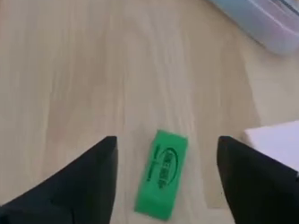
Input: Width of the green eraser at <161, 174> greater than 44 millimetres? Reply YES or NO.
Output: NO
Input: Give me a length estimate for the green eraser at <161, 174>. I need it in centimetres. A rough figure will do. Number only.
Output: 5
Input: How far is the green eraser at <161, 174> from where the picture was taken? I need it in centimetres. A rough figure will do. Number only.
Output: 16
